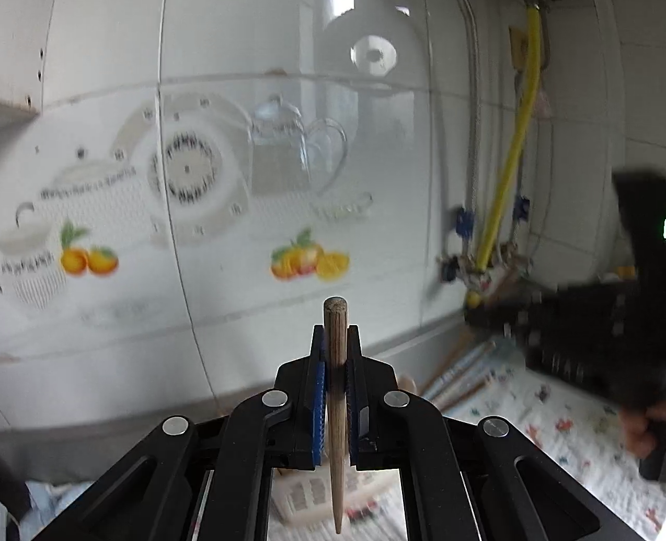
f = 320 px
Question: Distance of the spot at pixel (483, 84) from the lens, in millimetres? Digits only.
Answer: 407

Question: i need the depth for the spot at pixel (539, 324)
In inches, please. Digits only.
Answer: 6.4

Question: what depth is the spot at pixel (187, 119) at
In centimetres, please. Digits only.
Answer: 25.3

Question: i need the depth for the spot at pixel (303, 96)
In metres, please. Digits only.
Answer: 0.297

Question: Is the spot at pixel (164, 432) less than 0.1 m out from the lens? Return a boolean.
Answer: True

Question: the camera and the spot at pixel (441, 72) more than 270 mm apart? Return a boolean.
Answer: True

